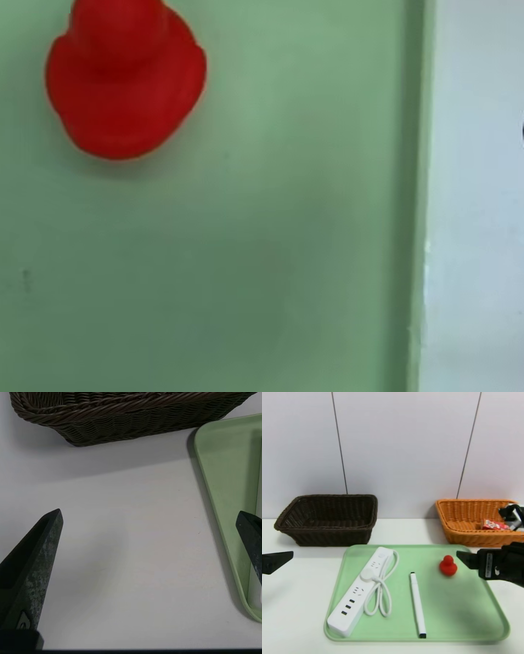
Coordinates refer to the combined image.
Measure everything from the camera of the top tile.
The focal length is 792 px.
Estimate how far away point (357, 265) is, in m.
0.221
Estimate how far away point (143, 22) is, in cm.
20.6
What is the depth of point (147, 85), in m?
0.215
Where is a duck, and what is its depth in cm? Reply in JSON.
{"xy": [124, 66], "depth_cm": 21.2}
